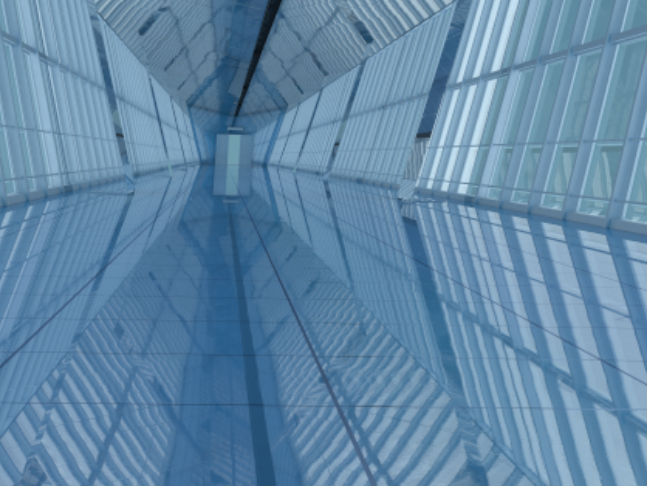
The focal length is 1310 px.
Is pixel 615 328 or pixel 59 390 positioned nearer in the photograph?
pixel 59 390

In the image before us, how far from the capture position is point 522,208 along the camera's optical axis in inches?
792

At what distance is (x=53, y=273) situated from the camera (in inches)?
316

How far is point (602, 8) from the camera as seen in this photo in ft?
111

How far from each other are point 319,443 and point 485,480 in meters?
0.50

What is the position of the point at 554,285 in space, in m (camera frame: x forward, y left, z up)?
(8.08, -1.31, -0.22)

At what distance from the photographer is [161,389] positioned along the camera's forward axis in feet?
14.1

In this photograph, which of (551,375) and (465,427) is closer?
(465,427)

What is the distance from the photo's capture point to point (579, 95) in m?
33.1

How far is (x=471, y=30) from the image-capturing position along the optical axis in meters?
23.9

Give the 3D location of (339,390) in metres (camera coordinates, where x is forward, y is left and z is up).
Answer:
(4.34, -0.05, -0.40)

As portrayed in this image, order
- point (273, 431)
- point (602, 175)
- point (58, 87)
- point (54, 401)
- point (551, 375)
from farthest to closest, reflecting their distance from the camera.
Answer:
point (602, 175) → point (58, 87) → point (551, 375) → point (54, 401) → point (273, 431)

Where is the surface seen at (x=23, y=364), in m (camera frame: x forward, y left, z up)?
(4.70, 0.95, -0.35)

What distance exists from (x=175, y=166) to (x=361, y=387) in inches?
2272

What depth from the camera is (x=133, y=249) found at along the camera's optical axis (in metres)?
10.1

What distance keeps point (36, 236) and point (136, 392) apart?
7359mm

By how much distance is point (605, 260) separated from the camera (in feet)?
33.6

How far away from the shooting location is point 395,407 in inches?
161

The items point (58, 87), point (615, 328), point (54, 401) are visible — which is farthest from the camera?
point (58, 87)

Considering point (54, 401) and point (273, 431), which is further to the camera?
point (54, 401)

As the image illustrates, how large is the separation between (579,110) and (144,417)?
2993cm

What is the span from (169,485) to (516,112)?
35.0m

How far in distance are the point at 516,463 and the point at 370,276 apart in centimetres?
498
